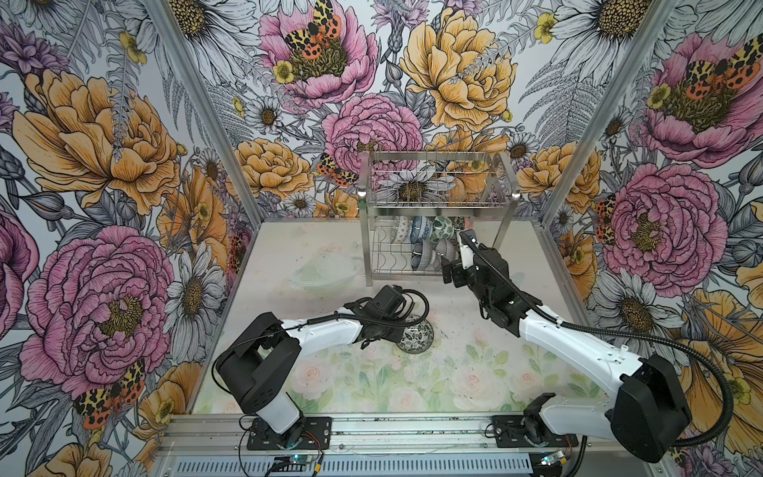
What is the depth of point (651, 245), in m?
0.783
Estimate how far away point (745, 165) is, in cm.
57.8
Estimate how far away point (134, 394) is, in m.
0.663
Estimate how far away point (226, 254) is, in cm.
103.5
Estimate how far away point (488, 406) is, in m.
0.800
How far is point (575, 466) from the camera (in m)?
0.703
